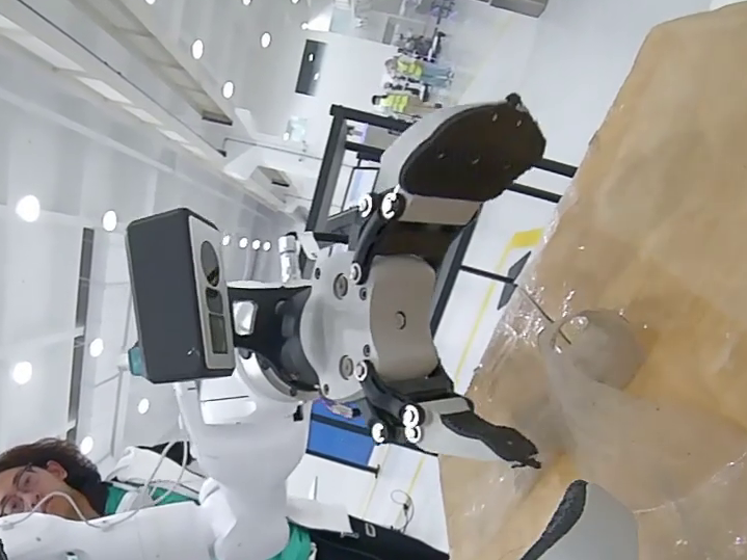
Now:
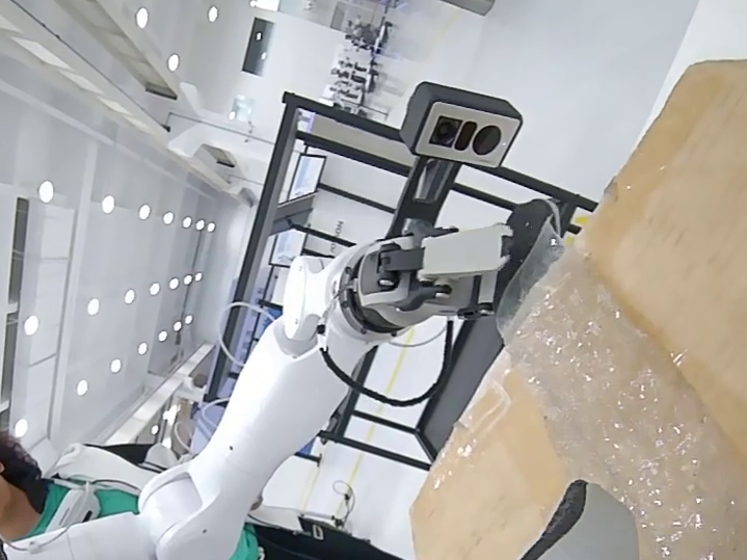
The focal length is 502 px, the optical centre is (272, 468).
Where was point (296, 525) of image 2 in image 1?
[344, 525]
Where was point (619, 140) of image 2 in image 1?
hidden
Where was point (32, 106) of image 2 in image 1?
[96, 141]
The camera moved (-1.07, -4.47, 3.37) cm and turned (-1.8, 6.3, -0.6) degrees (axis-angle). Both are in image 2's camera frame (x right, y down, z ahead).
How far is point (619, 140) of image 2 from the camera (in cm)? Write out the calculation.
In image 1: hidden, so can't triangulate
Depth ≈ 158.8 cm
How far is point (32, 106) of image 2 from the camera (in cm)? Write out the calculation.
In image 1: (96, 141)
Lens distortion: too large to triangulate
Depth ≈ 406.2 cm
